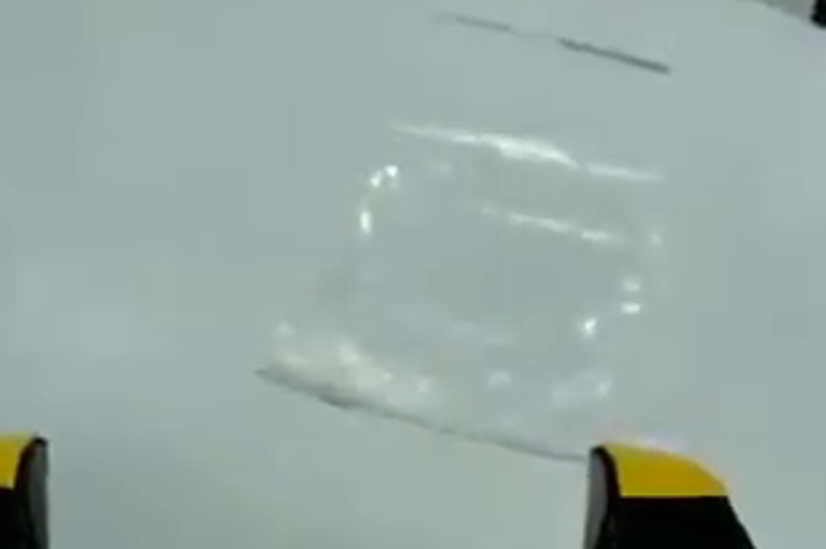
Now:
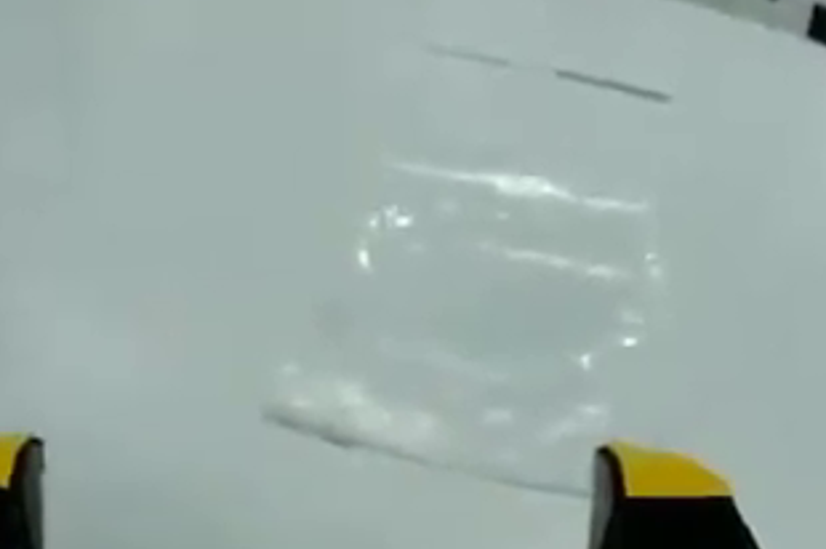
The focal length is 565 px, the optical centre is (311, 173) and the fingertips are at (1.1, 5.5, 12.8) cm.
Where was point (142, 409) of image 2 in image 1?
[139, 370]
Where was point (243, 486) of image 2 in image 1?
[240, 448]
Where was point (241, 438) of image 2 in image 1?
[239, 401]
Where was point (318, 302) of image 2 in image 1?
[317, 264]
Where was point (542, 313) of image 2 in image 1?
[544, 277]
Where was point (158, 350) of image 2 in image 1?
[155, 310]
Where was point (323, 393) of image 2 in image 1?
[322, 352]
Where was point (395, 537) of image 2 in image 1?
[395, 501]
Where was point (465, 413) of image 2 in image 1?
[466, 375]
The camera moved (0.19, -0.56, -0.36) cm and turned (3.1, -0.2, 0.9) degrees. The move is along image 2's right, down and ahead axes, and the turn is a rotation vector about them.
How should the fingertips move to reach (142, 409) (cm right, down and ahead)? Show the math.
Match in image 1: (139, 370)
Lens distortion: too large to triangulate
Depth ≈ 20.8 cm
Right of the camera ≈ -6.8 cm
Down from the camera ≈ 9.6 cm
Offset = (right, down, depth) − fingertips = (-6.8, 9.6, 20.8) − (1.1, 5.5, 12.8) = (-7.9, 4.1, 8.0) cm
Would closing now pinch that exact spot? no
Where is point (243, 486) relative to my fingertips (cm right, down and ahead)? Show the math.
Match in image 1: (240, 448)
Lens distortion: too large to triangulate
Depth ≈ 18.0 cm
Right of the camera ≈ -2.4 cm
Down from the camera ≈ 11.3 cm
Offset = (right, down, depth) − fingertips = (-2.4, 11.3, 18.0) − (1.1, 5.5, 12.8) = (-3.5, 5.8, 5.2) cm
Would closing now pinch that exact spot? no
